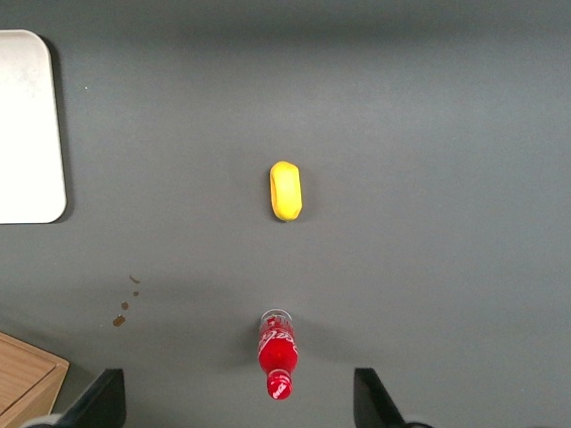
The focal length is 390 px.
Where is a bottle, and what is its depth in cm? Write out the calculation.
Pixel: (278, 350)
Opposite edges: (258, 354), (297, 354)
Size in the image = 297 − 258 = 39 px
Physical size ≈ 5.0 cm
Distance from the camera = focal length × physical size ÷ size in the image = 390 × 5.0 ÷ 39 = 50.0 cm
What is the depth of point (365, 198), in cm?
57.9
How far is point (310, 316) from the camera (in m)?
0.613
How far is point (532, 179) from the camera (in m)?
0.573
